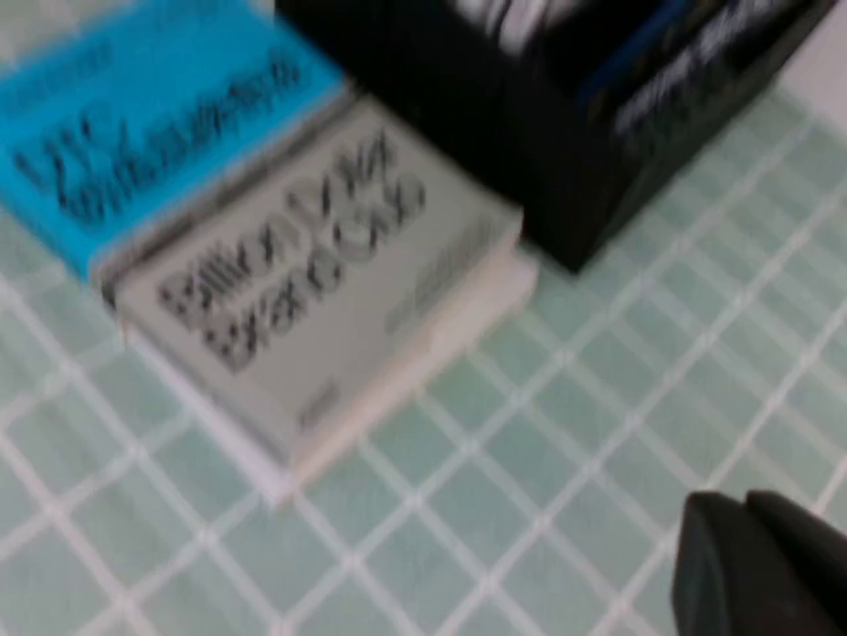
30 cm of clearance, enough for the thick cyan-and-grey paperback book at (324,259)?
yes
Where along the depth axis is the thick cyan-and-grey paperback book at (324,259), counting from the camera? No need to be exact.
35 cm
